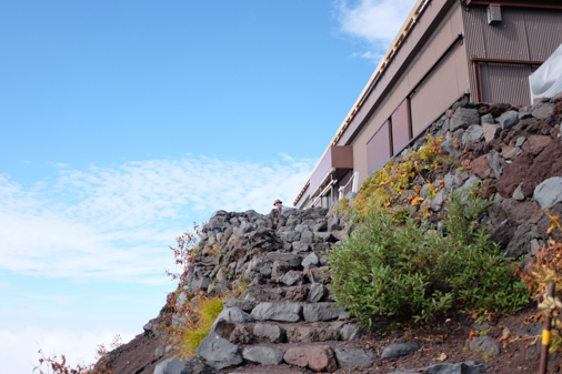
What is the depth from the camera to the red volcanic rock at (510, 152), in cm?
776.2
